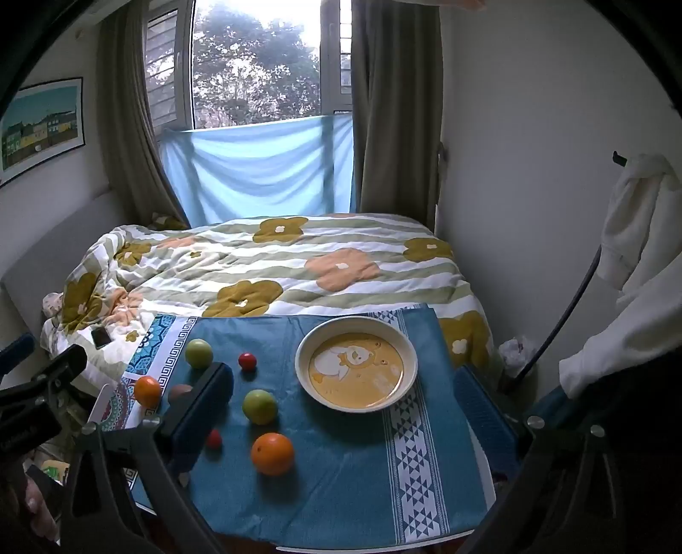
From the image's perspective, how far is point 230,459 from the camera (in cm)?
29.6

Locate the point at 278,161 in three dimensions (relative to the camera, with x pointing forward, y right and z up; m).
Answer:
(1.483, -0.398, 0.826)

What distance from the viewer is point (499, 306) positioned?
951mm

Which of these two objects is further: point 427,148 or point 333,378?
point 427,148

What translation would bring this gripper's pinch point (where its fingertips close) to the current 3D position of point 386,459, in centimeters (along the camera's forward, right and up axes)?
(17.8, 6.2, -19.8)

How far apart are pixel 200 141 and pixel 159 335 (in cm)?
144.6

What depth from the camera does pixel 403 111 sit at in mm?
1179

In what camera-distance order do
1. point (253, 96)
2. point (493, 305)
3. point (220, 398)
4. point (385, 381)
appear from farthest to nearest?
point (253, 96)
point (493, 305)
point (385, 381)
point (220, 398)

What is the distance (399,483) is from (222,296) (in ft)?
2.80

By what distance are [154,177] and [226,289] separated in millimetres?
1148

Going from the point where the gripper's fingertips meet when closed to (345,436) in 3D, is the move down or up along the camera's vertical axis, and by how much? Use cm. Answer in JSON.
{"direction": "down", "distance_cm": 17.4}

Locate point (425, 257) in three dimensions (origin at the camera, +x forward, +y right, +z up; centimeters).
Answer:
(105.2, 35.0, 14.1)

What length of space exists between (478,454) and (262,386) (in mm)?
364

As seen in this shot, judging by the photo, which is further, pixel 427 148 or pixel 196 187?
pixel 196 187

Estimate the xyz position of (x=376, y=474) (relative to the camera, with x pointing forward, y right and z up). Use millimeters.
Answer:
(289, 47, -248)

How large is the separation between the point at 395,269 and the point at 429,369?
24.85 inches

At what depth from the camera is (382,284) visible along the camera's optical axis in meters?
0.94

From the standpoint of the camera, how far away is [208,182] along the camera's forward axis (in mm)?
1483

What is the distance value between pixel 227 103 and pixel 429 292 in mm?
1604

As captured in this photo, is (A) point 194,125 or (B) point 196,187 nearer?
(A) point 194,125

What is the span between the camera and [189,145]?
51.61 inches

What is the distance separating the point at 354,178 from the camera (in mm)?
1516

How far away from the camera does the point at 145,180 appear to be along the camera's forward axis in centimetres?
128.5

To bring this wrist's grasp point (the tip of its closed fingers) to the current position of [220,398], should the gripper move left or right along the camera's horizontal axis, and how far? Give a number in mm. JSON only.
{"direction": "left", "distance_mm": 51}

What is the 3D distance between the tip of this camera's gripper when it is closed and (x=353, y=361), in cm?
32.9

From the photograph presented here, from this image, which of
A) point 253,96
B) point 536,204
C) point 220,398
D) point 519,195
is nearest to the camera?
point 220,398

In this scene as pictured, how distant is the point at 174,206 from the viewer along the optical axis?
1.48 metres
